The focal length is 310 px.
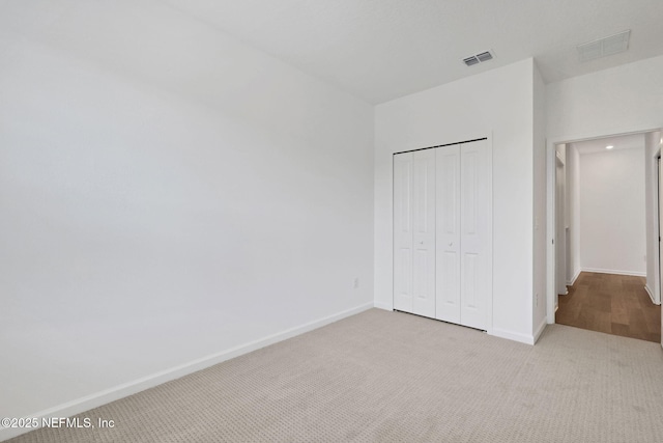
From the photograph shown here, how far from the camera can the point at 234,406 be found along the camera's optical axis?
2.02 m

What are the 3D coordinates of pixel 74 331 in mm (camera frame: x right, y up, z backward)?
(-1599, -682, -1932)

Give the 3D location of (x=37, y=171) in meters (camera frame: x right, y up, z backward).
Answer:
(-1.71, 0.29, -1.81)

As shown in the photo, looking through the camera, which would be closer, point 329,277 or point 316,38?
point 316,38

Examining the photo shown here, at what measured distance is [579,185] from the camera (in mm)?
6895

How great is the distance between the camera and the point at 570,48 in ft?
9.20

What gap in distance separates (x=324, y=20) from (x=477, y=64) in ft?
5.41

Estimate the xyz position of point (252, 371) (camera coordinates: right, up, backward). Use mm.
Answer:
(-630, -1193, -2471)

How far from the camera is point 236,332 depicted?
9.01 feet

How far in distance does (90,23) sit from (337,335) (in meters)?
3.18

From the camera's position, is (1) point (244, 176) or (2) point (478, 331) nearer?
(1) point (244, 176)

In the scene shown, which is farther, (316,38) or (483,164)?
(483,164)

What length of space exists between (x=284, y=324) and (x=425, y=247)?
74.6 inches

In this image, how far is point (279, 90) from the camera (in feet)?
10.1

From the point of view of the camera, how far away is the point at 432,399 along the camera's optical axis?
208cm

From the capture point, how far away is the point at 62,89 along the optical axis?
1892 mm

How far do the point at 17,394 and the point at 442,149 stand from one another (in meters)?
4.04

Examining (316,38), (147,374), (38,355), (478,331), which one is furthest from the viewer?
(478,331)

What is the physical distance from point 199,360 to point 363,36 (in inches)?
119

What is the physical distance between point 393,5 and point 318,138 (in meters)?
1.50

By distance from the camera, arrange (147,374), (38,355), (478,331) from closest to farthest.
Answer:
1. (38,355)
2. (147,374)
3. (478,331)

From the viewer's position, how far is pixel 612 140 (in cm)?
572

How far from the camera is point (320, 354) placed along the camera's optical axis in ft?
9.16
